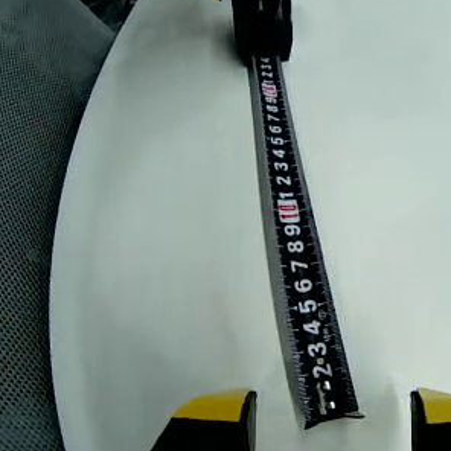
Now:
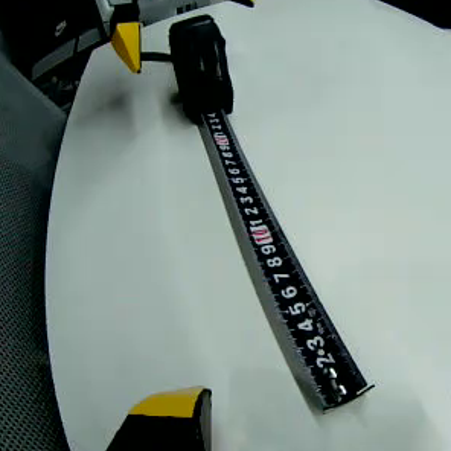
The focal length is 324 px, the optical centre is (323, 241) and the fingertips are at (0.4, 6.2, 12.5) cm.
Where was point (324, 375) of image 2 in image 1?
[317, 388]
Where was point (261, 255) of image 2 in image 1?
[282, 235]
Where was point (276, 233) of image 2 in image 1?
[305, 213]
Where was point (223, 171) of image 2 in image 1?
[262, 127]
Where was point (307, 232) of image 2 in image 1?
[338, 216]
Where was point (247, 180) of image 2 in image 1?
[287, 143]
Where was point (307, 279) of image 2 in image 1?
[325, 276]
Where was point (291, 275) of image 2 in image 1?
[310, 266]
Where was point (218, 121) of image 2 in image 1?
[270, 67]
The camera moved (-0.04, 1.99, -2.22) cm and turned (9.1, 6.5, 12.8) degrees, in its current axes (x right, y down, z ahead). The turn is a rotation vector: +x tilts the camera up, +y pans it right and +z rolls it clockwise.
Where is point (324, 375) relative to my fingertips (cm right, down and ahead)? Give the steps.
Match in image 1: (317, 388)
Lens distortion: significant, but it mostly cancels in the depth
Corrected for the turn = (317, 388) rotated by (-9.1, -6.5, -12.8) degrees = (320, 457)
Shift in y = 457 - 375 = 82 px
Pixels from centre = 457 - 241 = 216 px
Depth = (focal length · move down - pixels from centre · move ahead) / shift = (324 · 1.99 - 216 · (-2.22)) / 82 = (644.76 - (-479.52)) / 82 = 1124.28 / 82 = 13.7 cm
Right of the camera ≈ 0.1 cm
Down from the camera ≈ 6.0 cm
From the fingertips = (right, down, depth) - fingertips = (0.1, 6.0, 13.7) - (0.4, 6.2, 12.5) = (-0.3, -0.2, 1.2) cm
Between the fingers? maybe
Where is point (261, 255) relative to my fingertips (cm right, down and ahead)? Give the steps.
Match in image 1: (282, 235)
Lens distortion: small
Corrected for the turn = (282, 235) rotated by (-9.1, -6.5, -12.8) degrees = (249, 301)
Shift in y = 301 - 255 = 46 px
Pixels from centre = 301 - 241 = 60 px
Depth = (focal length · move down - pixels from centre · move ahead) / shift = (324 · 1.99 - 60 · (-2.22)) / 46 = (644.76 - (-133.2)) / 46 = 777.96 / 46 = 16.9 cm
Right of the camera = (x - centre x) · depth / focal length = (261 - 323) · 16.9 / 324 = -3.2 cm
Down from the camera = (y - centre y) · depth / focal length = (255 - 241) · 16.9 / 324 = 0.7 cm
From the fingertips = (right, down, depth) - fingertips = (-3.2, 0.7, 16.9) - (0.4, 6.2, 12.5) = (-3.6, -5.5, 4.4) cm
Between the fingers? no
